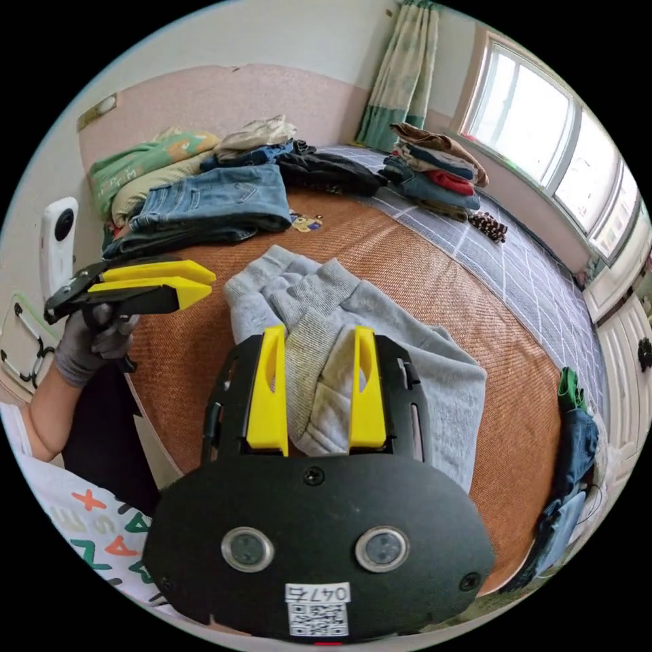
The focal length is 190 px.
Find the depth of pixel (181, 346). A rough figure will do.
11 in
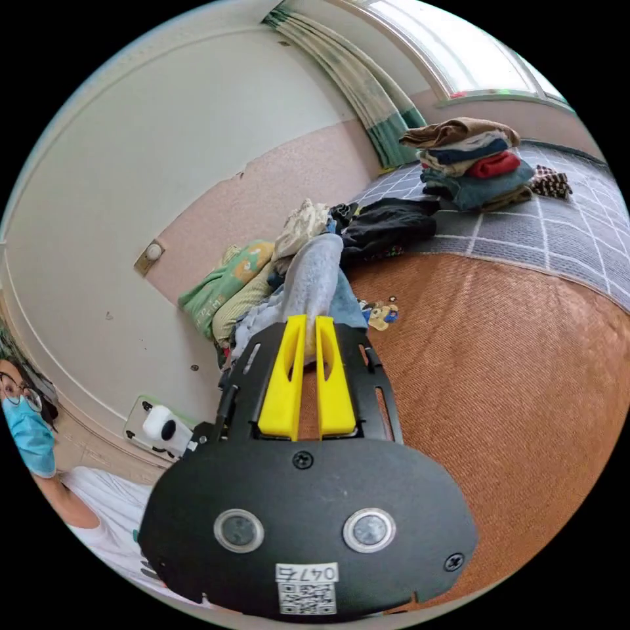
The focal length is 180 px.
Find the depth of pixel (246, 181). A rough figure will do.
43 in
